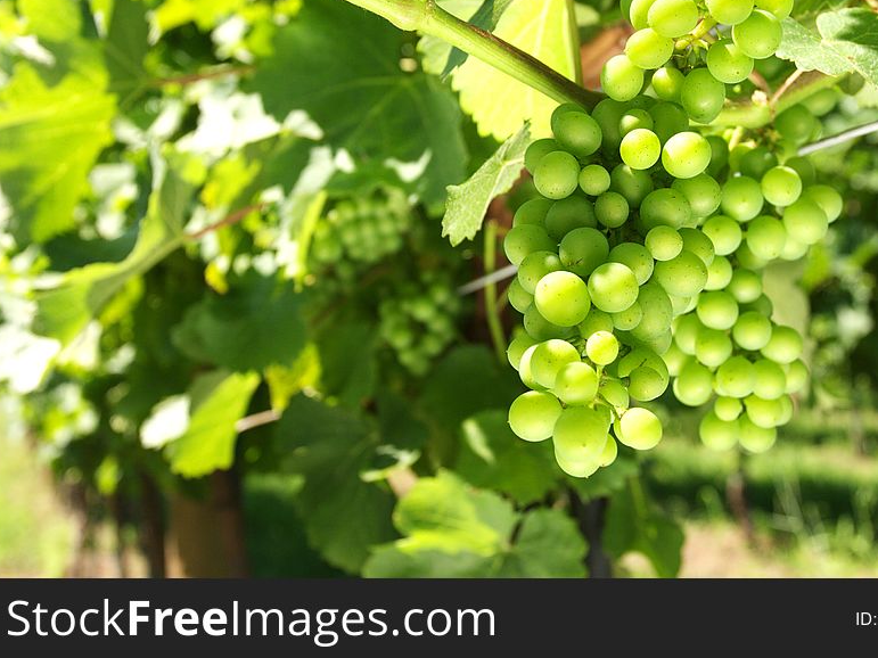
more distant of the grape bunch at (664, 232) / the green grape leaf at (364, 95) - The green grape leaf.
distance between the grape bunch at (664, 232) and the green grape leaf at (364, 95) - 0.279 meters.
